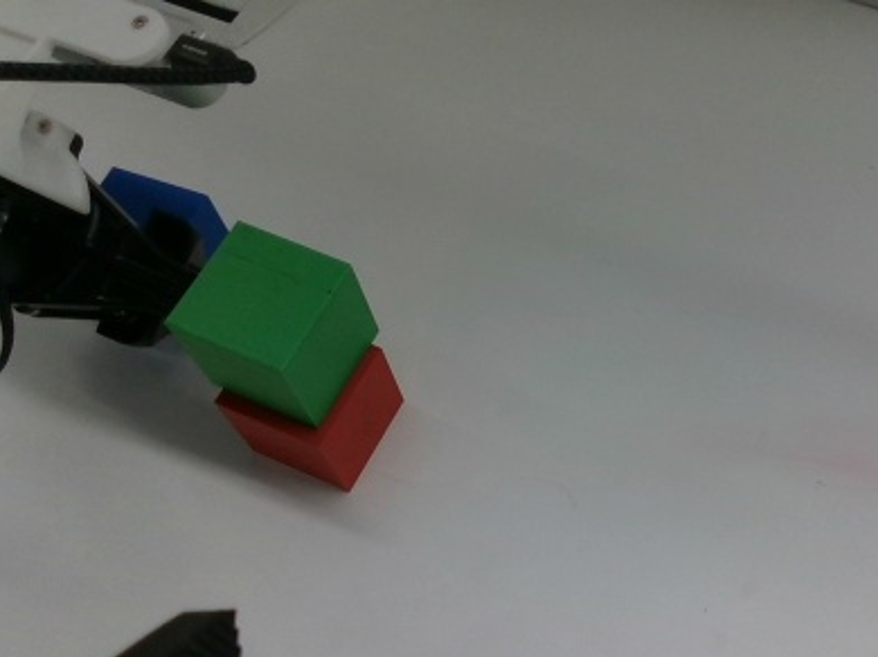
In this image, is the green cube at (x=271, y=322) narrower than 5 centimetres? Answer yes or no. no
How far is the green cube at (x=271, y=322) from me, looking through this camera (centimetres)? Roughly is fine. About 38 centimetres from the camera.
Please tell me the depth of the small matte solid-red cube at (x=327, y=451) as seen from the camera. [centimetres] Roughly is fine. About 42 centimetres.
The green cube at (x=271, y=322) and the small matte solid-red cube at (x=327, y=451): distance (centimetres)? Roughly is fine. Somewhere around 6 centimetres.
